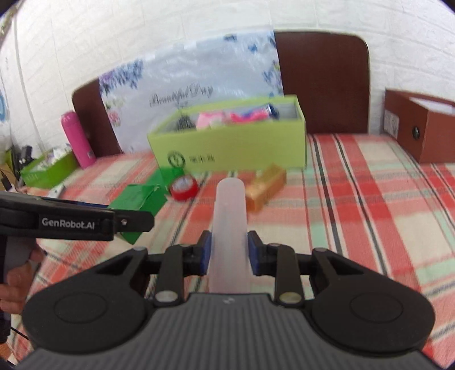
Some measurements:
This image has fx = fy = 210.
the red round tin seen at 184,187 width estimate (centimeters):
4.7
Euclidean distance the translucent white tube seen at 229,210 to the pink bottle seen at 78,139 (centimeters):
63.3
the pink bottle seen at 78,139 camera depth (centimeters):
53.5
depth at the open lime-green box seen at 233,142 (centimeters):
33.6
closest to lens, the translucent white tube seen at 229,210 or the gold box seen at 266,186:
translucent white tube
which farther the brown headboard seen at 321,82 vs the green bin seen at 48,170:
green bin
